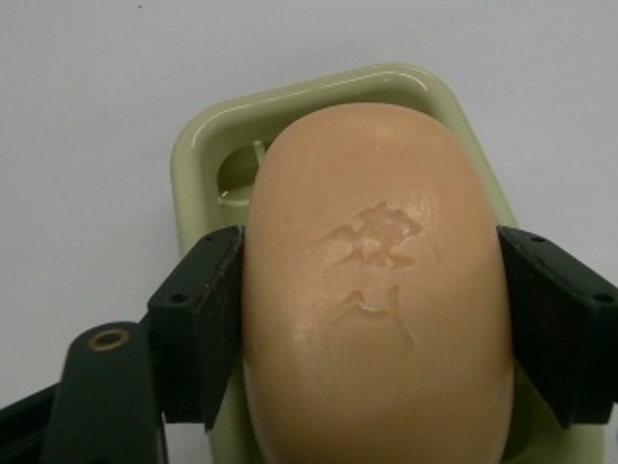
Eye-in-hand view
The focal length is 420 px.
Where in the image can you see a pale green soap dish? x=207, y=153
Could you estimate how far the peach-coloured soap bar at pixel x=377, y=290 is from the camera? 3 inches.
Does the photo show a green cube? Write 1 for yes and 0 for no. 0
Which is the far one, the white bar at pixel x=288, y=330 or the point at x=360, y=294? No white bar in view, so I can't say.
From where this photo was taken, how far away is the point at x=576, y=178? 6 inches.
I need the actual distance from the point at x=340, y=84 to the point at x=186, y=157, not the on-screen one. 2 inches.
